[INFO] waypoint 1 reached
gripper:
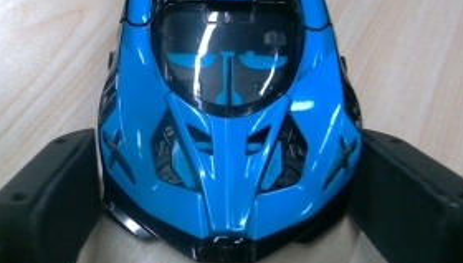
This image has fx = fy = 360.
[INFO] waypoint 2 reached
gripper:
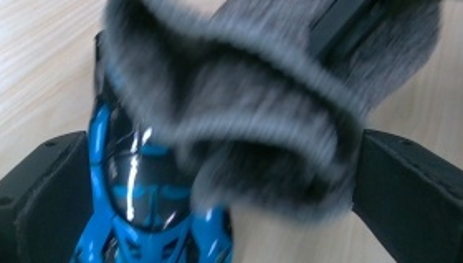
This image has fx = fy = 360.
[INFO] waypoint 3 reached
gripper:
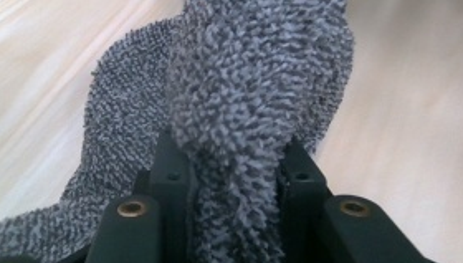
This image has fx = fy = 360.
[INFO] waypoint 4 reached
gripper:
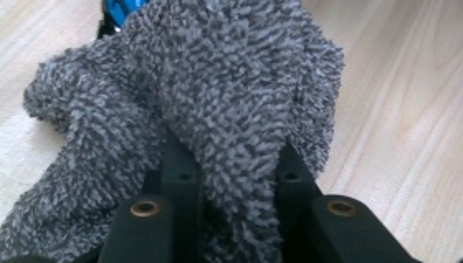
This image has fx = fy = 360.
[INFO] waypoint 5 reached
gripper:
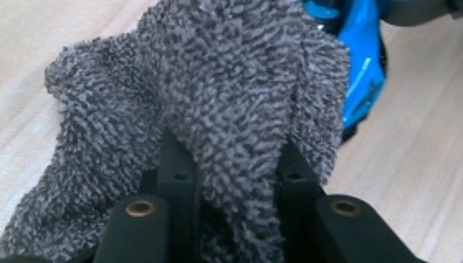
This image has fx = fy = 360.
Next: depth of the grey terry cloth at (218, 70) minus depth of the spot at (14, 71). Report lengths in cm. Approx. -4.1 cm
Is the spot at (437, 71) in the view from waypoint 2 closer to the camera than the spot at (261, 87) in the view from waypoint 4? No
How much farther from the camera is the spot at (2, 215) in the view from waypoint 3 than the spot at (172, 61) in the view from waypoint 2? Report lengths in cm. 2.2 cm
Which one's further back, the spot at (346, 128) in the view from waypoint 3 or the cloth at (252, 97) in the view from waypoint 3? The spot at (346, 128) in the view from waypoint 3
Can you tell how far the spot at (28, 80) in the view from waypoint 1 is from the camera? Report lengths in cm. Approx. 11.9 cm
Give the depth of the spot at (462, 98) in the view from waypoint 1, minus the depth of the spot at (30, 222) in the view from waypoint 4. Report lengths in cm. 5.5 cm
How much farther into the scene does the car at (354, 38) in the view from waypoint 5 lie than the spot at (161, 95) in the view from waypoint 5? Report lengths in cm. Approx. 4.5 cm
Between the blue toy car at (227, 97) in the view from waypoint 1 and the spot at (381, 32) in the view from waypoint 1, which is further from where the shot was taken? The spot at (381, 32) in the view from waypoint 1
